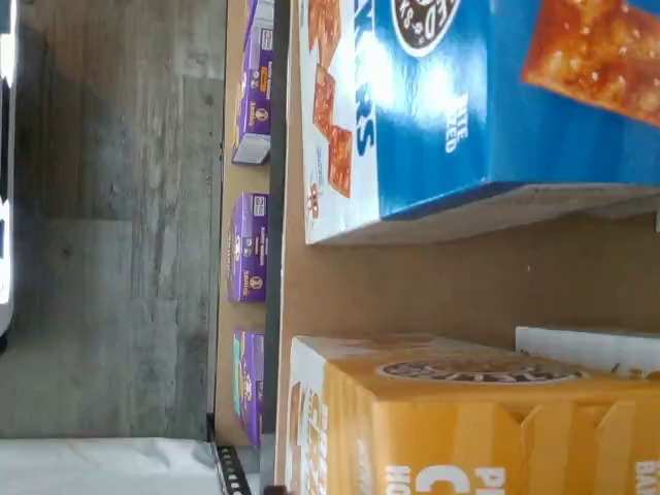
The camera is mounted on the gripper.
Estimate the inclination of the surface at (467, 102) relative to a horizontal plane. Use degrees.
about 90 deg
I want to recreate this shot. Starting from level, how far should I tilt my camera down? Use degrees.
about 77 deg
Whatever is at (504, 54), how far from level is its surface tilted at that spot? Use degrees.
about 24 deg
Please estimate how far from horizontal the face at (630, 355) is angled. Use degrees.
about 90 deg
